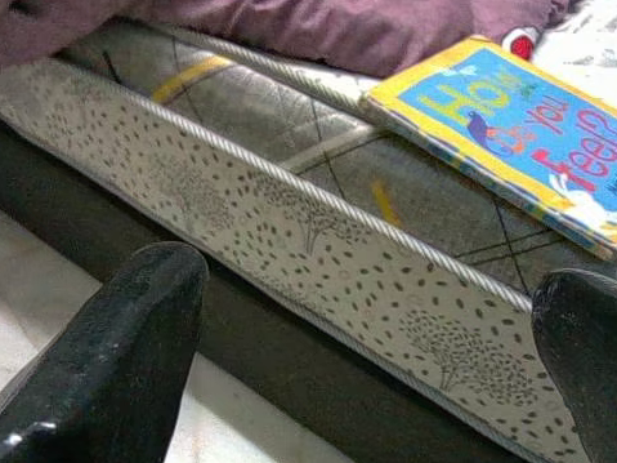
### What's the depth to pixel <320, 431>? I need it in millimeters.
Depth: 612 mm.

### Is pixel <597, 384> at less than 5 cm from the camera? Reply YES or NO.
NO

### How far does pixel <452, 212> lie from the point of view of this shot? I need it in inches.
It's 13.5 in away.

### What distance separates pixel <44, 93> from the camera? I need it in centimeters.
Somewhere near 57.7 cm.

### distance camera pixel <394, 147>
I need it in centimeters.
I'd say 36.0 cm.

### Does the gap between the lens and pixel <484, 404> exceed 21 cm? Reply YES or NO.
YES

